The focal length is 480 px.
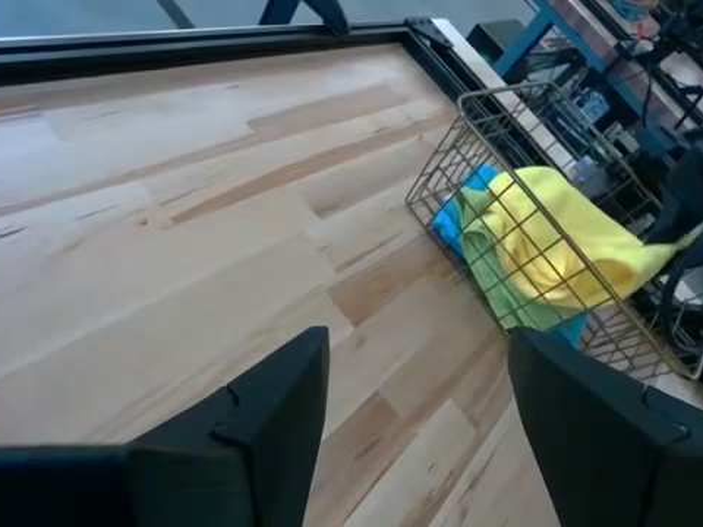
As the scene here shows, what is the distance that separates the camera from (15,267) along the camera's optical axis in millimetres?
272

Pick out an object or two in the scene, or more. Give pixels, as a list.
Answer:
- yellow towel [554,240]

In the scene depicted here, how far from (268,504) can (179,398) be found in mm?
230

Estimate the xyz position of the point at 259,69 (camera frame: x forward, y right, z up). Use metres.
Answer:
(0.466, -0.088, 0.188)

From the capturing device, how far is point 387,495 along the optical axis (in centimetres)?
30.1

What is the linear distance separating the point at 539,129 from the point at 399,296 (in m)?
0.440

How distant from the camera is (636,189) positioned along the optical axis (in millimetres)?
547

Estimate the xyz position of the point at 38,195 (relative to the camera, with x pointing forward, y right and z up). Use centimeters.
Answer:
(29.9, -18.9, 4.1)

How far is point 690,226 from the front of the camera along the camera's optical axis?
1.339 ft

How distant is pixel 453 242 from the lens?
0.454 metres

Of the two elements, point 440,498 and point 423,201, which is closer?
point 440,498

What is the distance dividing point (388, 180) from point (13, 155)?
0.297 m

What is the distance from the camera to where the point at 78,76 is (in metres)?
0.359

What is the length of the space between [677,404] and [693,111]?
1494 millimetres

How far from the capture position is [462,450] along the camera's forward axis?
0.345 meters

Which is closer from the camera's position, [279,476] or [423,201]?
[279,476]

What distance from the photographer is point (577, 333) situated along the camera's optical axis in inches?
18.51

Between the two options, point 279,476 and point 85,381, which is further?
point 85,381
